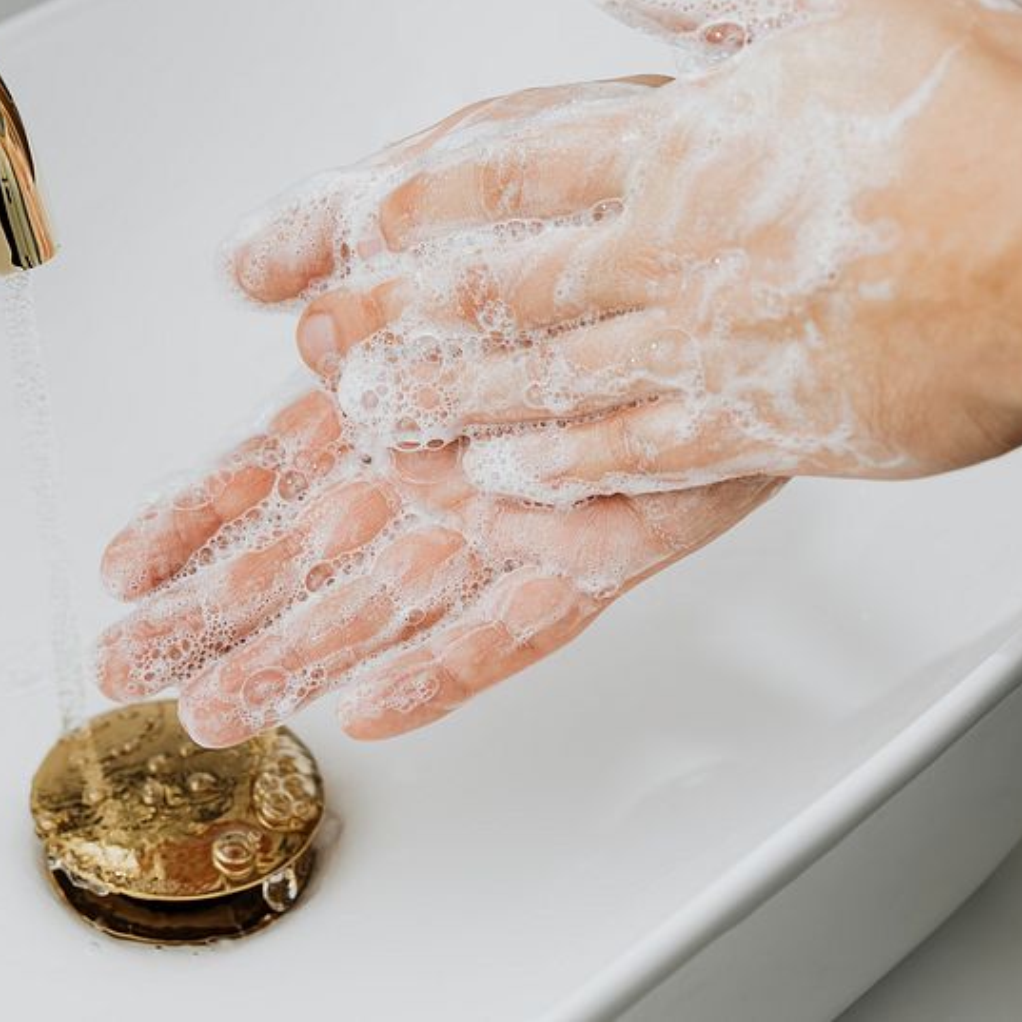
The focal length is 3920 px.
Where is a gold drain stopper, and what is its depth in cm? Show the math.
Pixel: (177, 826)
Opposite edges: (29, 804), (311, 845)
Apparent size = √((311 − 29)² + (845 − 804)²) = 285 px
Actual size ≈ 6.5 cm
Depth = focal length × actual size ÷ apparent size = 3920 × 6.5 ÷ 285 = 89.4 cm
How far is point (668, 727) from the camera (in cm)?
91.3
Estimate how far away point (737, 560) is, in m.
0.952
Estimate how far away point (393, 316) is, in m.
0.873
